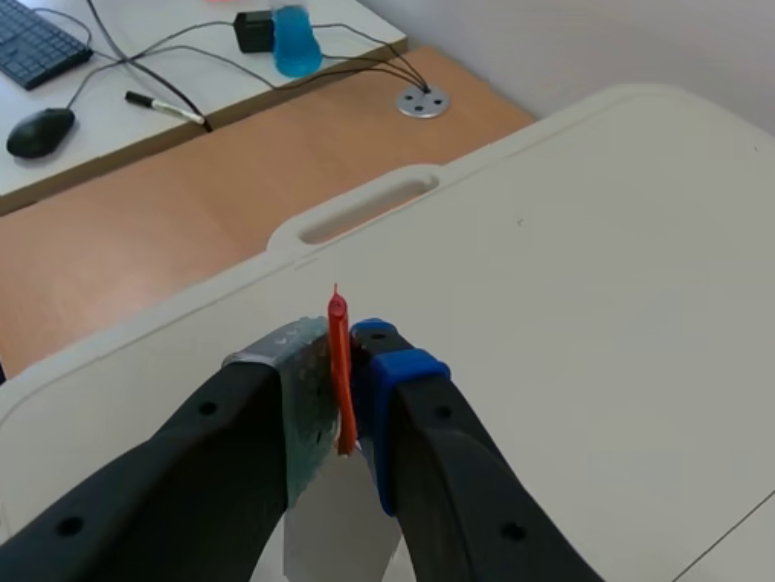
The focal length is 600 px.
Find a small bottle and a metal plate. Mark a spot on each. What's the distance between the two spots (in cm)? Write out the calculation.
Small bottle: at (289, 34), depth ≈ 82.6 cm
Metal plate: at (417, 103), depth ≈ 82.1 cm
Gap in the image plane ≈ 20.4 cm
Depth gap = 82.6 − 82.1 = 0.5 cm
Straight-line distance = √(gap in the image plane² + depth gap²) = √(20.4² + 0.5²) = 20.4 cm
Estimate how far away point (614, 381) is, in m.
0.31
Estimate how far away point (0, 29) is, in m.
0.92
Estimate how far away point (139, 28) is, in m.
0.94
